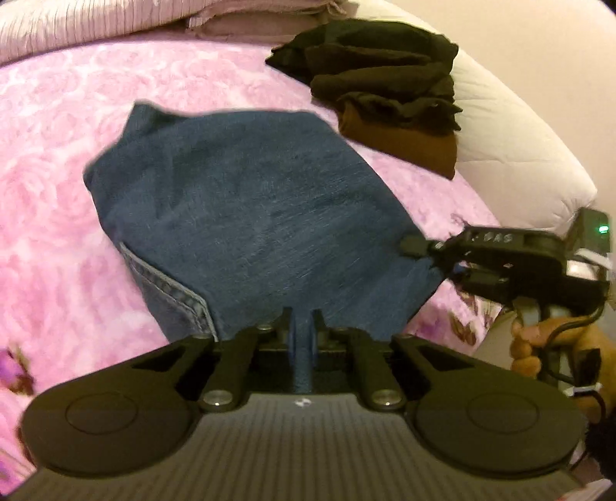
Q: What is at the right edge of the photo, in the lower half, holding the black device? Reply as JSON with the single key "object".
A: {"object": "human hand"}
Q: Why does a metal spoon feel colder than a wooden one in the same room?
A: Metal conducts heat away from your hand faster than wood does.
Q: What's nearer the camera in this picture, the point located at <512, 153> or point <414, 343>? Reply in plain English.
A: Point <414, 343> is the nearer one.
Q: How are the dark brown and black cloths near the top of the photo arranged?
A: They are folded and stacked in a pile.
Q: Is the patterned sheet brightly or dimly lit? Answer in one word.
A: Brightly
